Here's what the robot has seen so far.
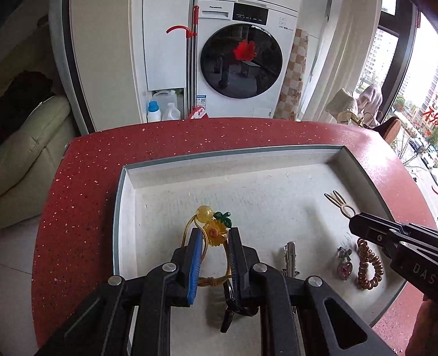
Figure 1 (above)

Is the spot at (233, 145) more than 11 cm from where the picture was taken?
Yes
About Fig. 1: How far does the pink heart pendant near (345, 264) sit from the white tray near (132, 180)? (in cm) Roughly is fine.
~23 cm
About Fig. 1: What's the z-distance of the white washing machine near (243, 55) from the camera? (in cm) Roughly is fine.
~85 cm
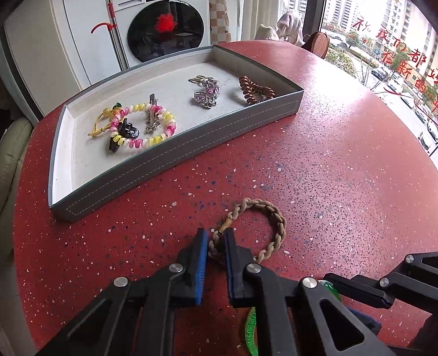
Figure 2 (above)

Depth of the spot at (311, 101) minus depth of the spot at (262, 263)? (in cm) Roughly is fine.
~11 cm
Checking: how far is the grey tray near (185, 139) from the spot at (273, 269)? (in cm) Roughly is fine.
~12 cm
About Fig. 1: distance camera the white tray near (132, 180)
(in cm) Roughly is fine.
~16 cm
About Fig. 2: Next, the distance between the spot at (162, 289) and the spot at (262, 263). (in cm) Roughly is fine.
~8 cm
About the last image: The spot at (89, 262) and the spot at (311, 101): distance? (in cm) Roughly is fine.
~33 cm
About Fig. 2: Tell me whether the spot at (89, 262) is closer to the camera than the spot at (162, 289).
No
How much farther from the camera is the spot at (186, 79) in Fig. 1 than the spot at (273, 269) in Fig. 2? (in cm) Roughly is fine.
65 cm
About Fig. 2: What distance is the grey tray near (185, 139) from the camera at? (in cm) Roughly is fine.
~14 cm
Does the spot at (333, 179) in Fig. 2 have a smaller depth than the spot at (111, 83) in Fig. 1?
Yes
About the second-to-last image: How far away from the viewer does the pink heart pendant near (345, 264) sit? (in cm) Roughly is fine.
~13 cm
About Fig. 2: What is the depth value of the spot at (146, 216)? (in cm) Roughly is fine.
~14 cm
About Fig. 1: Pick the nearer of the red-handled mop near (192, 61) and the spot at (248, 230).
The spot at (248, 230)
